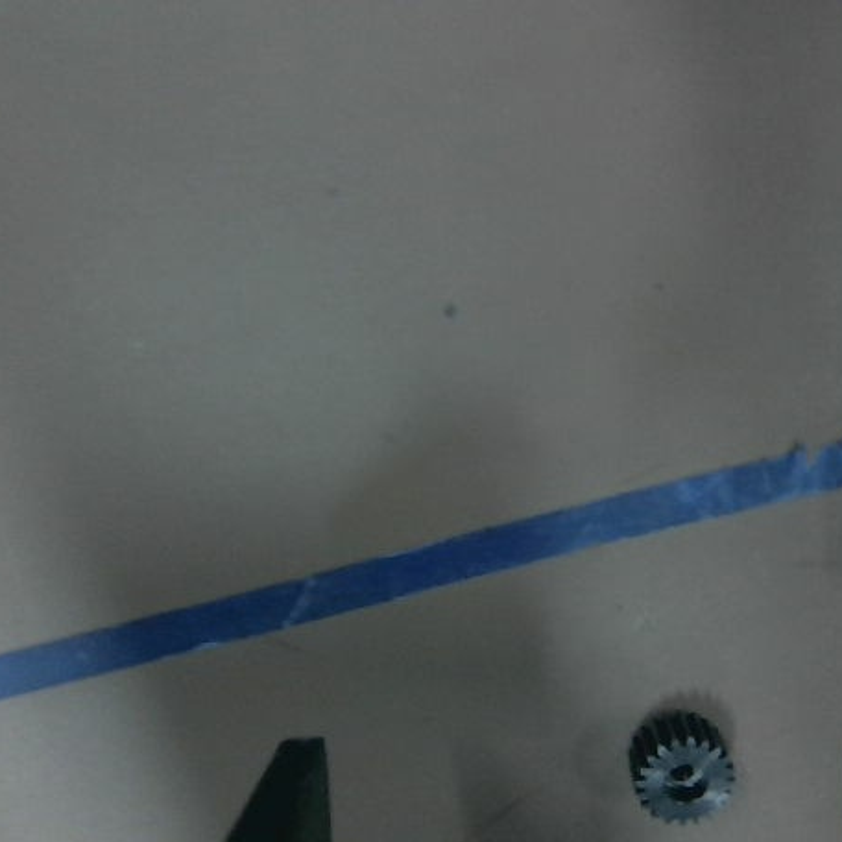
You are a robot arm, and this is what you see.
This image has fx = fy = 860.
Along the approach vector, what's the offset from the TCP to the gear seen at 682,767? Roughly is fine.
3 cm along the approach axis.
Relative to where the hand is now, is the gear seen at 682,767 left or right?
Confirmed: right.
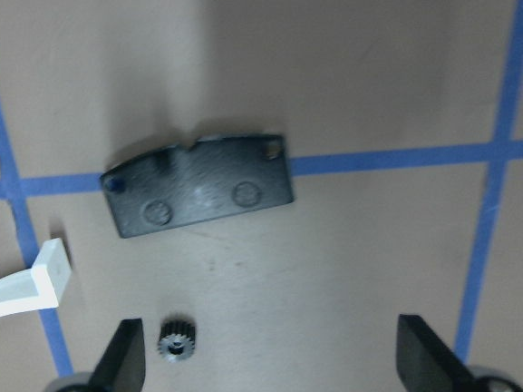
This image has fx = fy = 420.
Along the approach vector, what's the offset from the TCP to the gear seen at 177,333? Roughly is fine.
7 cm along the approach axis.
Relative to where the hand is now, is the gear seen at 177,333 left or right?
Confirmed: left.
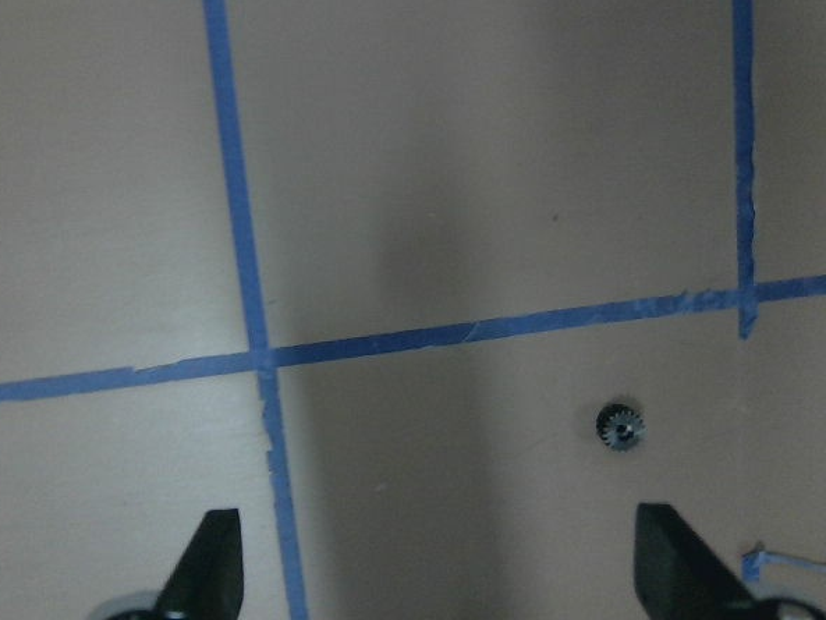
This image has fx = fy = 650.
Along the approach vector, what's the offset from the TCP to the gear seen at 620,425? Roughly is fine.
17 cm along the approach axis.
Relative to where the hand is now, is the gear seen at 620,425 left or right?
Confirmed: right.
